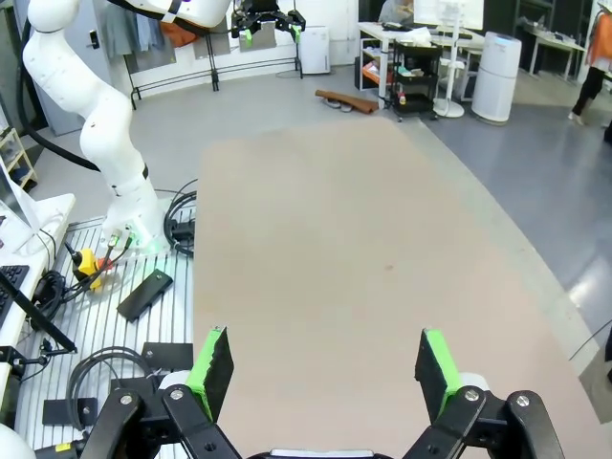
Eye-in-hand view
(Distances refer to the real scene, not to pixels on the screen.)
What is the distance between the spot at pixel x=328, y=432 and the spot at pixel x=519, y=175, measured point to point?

It's about 266.7 cm.

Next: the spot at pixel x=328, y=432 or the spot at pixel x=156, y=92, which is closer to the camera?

It's the spot at pixel x=328, y=432.

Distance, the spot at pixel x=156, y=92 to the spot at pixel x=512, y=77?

Looks like 398.0 cm.

